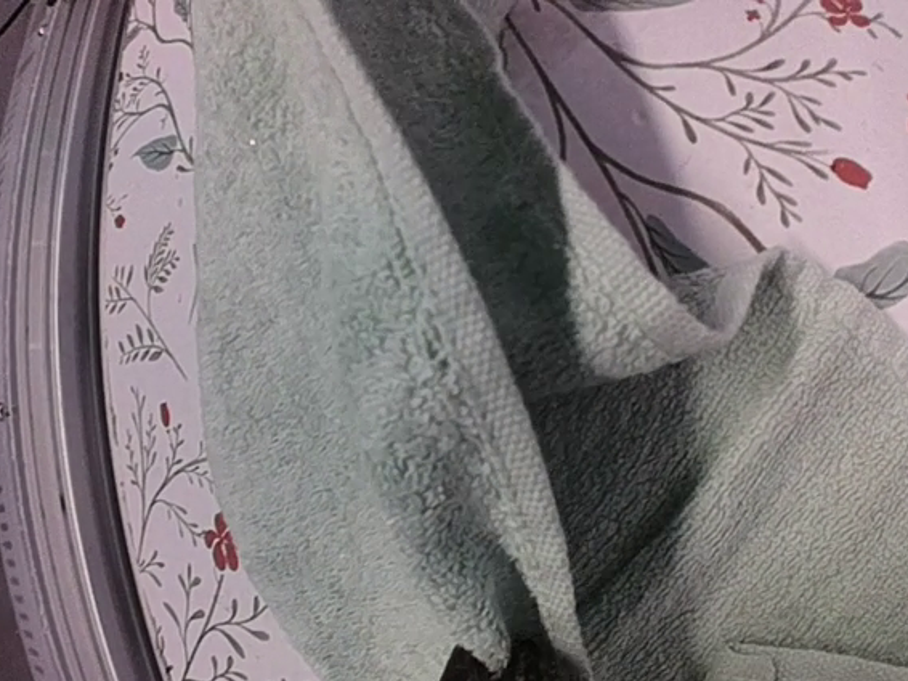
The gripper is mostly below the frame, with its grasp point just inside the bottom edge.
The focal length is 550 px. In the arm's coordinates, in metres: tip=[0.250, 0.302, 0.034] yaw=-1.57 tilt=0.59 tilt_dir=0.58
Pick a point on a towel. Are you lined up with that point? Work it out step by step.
Towel: at (488, 437)
Where the gripper would land: (535, 613)
Error right in the image ≈ 0.003 m
Error up in the image ≈ 0.043 m
Image right, in the arm's axes = (cos(yaw), sin(yaw)) = (cos(-1.57), sin(-1.57)) = (0.001, -1.000)
Image up, in the arm's axes = (-sin(yaw), cos(yaw)) = (1.000, 0.001)
Move = error right × image right + error up × image up = 0.003 × (0.001, -1.000) + 0.043 × (1.000, 0.001) = (0.043, -0.003) m
Target = tip + move = (0.250, 0.302) + (0.043, -0.003) = (0.293, 0.299) m
Length of the move = √(0.043² + (-0.003)²) = 0.043 m
Lined up (within 0.02 m)? 0.043 ≥ 0.02, so no
